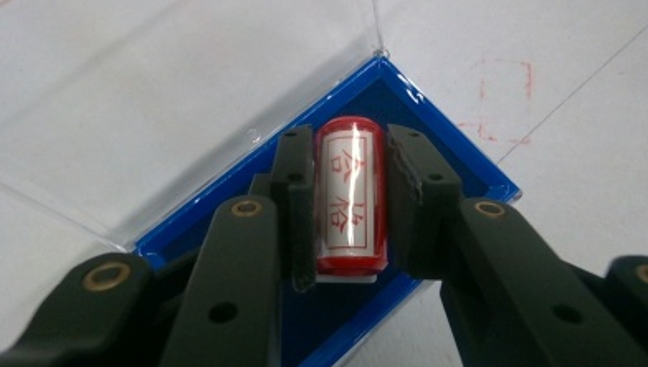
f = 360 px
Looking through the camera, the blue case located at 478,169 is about 145 mm away.
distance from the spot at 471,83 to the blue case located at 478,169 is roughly 51 mm
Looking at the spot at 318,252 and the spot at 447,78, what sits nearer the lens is the spot at 318,252.
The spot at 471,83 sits 173 mm from the camera.
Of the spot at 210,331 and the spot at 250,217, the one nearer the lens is the spot at 210,331.
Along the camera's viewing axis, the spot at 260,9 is 184 mm out.
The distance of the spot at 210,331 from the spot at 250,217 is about 30 mm.
